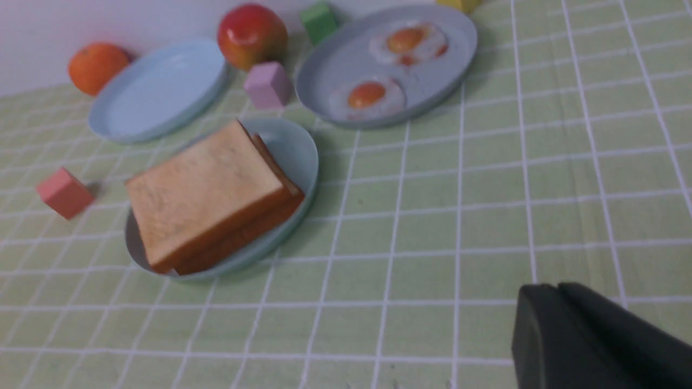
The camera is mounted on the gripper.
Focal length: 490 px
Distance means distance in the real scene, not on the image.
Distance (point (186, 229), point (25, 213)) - 293 mm.
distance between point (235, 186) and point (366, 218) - 109 mm.
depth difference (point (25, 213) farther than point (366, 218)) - 164 mm.
